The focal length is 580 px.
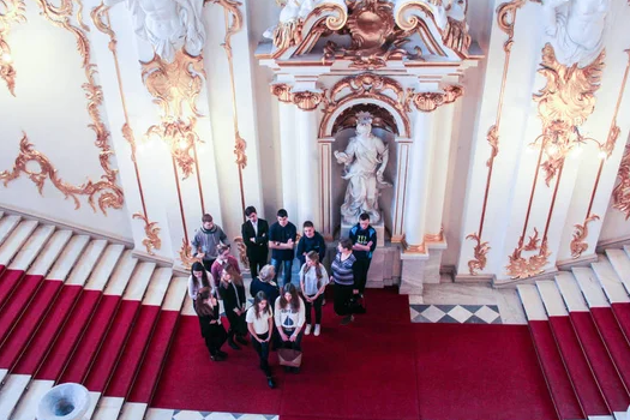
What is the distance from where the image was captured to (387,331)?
25.0 ft

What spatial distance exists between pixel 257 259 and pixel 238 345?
1.14m

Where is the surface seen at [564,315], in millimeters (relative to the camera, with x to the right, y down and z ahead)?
(3217, 1353, 7544)

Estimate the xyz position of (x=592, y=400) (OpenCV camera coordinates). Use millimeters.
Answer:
(3056, 2097, 6459)

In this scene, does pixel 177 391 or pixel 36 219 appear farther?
pixel 36 219

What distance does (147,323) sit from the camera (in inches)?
297

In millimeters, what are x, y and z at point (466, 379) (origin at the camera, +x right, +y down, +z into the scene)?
(1807, 2030, 6990)

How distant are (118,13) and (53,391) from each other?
4.37m

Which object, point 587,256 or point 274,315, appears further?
point 587,256

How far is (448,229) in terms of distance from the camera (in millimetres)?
8089

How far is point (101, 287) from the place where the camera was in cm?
772

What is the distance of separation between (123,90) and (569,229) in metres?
6.00

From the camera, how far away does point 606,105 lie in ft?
22.1

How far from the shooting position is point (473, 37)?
261 inches

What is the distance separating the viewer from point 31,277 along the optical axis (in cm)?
744

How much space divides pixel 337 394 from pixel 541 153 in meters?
3.79

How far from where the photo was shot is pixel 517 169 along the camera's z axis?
7252mm

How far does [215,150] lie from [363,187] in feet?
6.40

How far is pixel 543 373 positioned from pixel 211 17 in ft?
18.7

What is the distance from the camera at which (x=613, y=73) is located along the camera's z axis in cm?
653
